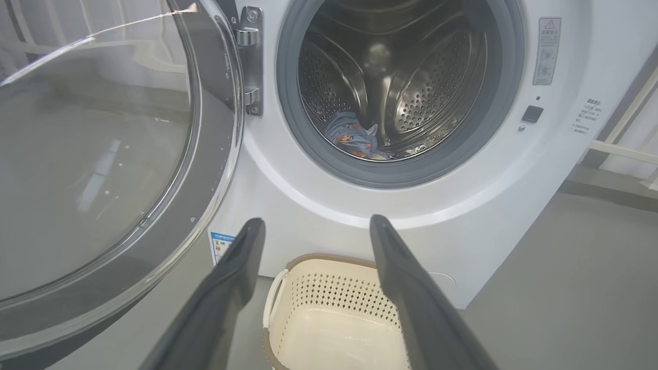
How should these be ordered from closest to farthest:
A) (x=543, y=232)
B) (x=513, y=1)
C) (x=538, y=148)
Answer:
(x=513, y=1)
(x=538, y=148)
(x=543, y=232)

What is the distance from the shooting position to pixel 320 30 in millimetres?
573

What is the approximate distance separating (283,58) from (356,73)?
1.172ft

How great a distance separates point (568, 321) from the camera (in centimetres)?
61.1

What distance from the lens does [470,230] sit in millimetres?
460

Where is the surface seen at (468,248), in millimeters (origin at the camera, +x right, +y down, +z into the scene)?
(253, 115, 484)

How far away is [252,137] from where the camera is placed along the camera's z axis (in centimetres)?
41.0

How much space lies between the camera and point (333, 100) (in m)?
0.656

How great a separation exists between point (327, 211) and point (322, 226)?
1.22 inches

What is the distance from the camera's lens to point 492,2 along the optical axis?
287mm

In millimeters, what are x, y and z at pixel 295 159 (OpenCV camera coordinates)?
(-55, -42, 429)

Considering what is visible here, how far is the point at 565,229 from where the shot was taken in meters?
0.909

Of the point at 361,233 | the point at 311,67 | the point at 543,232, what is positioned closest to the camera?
the point at 361,233

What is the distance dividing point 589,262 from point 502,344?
495mm

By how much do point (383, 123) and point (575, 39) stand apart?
1.302ft

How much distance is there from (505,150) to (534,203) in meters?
0.107

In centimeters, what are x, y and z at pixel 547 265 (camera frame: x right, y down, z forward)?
(62.1, 23.1, 75.0)

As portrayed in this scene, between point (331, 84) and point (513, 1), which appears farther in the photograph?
point (331, 84)

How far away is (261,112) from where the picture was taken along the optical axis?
0.386m

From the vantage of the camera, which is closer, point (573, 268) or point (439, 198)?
point (439, 198)

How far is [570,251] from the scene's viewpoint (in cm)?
81.4

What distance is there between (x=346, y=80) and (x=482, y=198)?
1.376ft

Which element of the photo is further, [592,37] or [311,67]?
[311,67]
